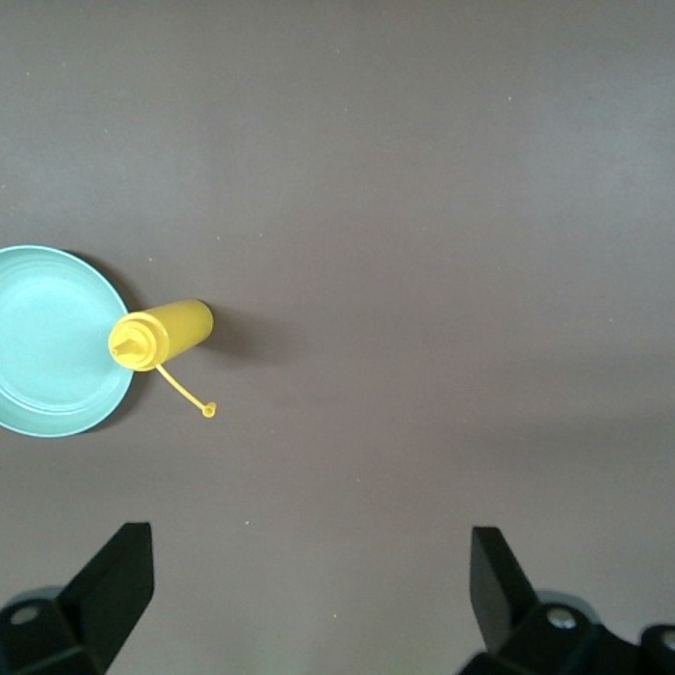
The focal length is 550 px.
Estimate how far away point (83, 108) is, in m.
0.532
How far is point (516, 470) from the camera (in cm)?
58.8
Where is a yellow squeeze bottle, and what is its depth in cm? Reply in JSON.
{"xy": [146, 338], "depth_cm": 41.7}
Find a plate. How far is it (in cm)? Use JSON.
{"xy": [31, 312], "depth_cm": 56.3}
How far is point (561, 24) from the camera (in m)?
0.510
